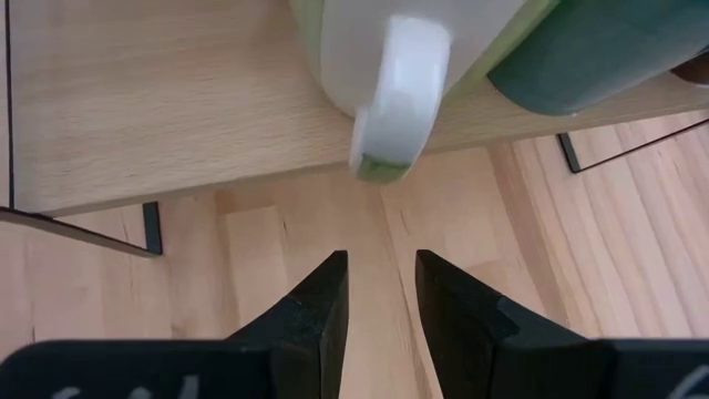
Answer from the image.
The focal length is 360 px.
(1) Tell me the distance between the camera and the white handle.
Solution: roughly 83 mm
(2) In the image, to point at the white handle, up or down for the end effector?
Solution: up
